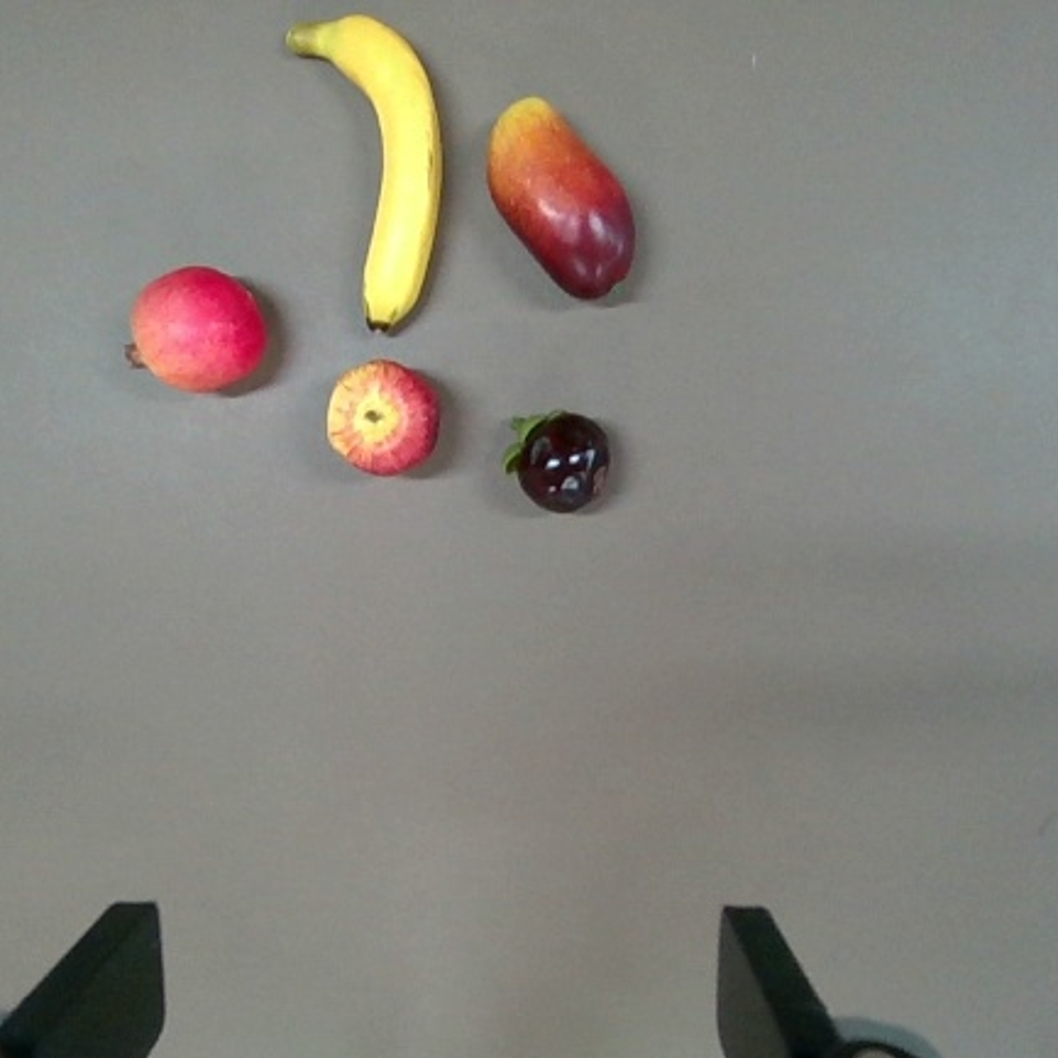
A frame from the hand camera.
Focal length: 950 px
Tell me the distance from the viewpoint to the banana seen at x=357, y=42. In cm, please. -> 56.2 centimeters
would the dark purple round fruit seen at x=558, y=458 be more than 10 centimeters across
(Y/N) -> N
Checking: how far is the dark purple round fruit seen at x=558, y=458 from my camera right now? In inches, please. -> 22.4 inches
